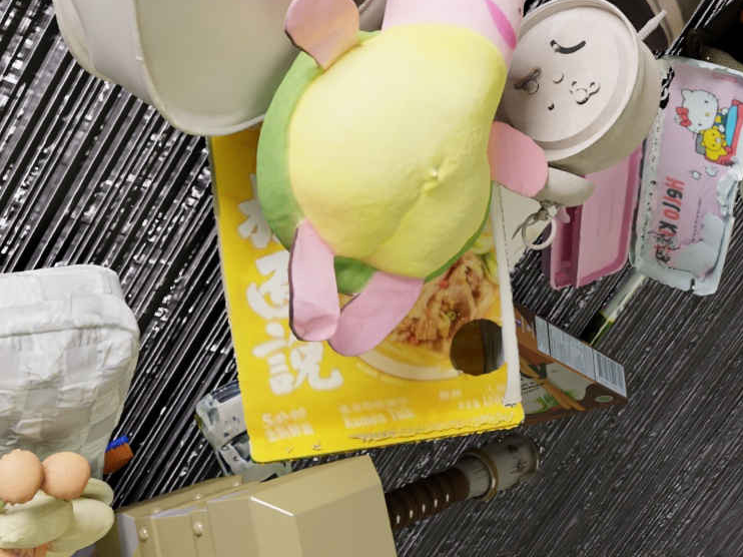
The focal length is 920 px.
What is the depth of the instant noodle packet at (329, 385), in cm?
54.2
